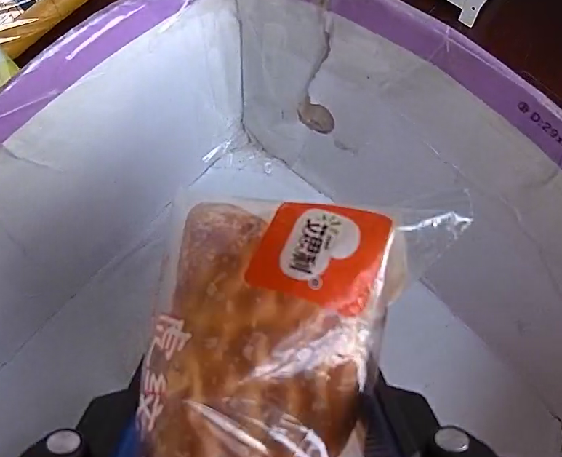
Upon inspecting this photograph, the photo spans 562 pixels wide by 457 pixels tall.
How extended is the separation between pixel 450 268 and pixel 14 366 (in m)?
0.210

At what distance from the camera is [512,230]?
14.0 centimetres

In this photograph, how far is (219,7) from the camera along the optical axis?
13.6 centimetres

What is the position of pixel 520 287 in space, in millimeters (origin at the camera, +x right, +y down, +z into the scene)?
(92, 22, 154)

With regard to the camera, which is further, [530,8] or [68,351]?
[530,8]

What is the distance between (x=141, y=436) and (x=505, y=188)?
0.125m

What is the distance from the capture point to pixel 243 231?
0.100 m

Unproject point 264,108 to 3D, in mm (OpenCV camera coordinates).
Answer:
(-7, -54, 194)

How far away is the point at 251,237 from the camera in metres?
0.098

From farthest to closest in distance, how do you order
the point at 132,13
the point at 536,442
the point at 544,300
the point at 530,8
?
the point at 530,8 → the point at 536,442 → the point at 544,300 → the point at 132,13

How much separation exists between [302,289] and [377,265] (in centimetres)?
1.6

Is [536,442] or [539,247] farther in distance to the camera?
[536,442]

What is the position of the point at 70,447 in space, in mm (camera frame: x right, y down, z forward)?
(-39, 40, 69)

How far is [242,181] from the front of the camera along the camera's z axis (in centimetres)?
22.0

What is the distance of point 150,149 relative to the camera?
0.172m

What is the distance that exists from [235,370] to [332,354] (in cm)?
1.9

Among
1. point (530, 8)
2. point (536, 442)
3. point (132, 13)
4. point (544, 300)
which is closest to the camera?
point (132, 13)

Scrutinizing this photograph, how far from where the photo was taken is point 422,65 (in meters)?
0.122

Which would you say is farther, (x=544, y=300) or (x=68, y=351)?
(x=68, y=351)

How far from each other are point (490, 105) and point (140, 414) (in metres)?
0.120

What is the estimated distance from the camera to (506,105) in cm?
11.0

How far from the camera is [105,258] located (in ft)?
0.660

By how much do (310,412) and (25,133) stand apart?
0.358 feet
